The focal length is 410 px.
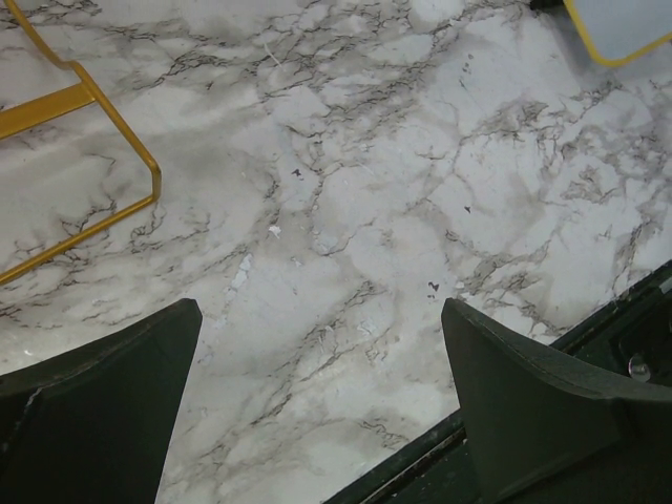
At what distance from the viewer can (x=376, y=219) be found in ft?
1.043

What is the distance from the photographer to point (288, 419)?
0.865 feet

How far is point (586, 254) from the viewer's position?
15.94 inches

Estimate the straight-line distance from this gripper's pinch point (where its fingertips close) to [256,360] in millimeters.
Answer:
132

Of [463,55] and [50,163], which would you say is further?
[463,55]

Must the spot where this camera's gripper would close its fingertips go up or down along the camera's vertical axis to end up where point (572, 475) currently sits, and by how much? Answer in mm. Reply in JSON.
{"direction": "down", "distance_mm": 18}

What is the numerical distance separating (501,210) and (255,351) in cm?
24.9

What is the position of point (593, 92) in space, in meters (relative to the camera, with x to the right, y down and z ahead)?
(0.288, -0.186, 0.461)

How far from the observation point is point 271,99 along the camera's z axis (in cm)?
30.3

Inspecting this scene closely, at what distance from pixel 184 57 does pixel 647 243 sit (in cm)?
49.1

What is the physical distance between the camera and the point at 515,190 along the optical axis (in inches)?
15.05

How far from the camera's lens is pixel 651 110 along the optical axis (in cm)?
50.1

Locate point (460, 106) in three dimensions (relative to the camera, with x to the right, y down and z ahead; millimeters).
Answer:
(111, -138, 376)

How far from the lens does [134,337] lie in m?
0.104

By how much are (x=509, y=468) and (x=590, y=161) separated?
43.8cm

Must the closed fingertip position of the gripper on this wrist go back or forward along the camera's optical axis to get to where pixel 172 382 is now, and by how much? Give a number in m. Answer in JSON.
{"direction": "back", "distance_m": 0.024}

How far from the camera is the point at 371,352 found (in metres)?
0.295

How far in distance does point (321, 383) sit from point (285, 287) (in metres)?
0.070

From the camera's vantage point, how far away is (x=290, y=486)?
25.7 centimetres

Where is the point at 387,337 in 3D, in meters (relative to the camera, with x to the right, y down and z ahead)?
(0.036, 0.059, 0.303)

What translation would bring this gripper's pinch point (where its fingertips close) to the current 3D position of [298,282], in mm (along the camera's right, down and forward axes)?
(-21, -1, 135)

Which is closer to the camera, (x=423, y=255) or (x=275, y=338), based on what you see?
(x=275, y=338)

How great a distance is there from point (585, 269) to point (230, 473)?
0.363 meters

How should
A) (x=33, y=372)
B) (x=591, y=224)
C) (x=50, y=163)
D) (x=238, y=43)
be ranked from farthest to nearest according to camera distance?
(x=591, y=224) → (x=238, y=43) → (x=50, y=163) → (x=33, y=372)

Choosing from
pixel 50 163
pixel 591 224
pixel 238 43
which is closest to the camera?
pixel 50 163

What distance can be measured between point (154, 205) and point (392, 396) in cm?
20.7

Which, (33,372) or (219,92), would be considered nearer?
(33,372)
